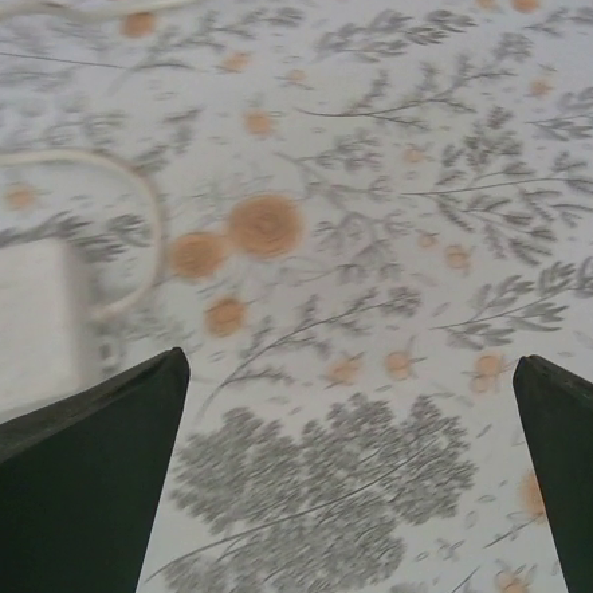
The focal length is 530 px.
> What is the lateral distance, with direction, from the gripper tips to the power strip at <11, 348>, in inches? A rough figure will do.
left 6
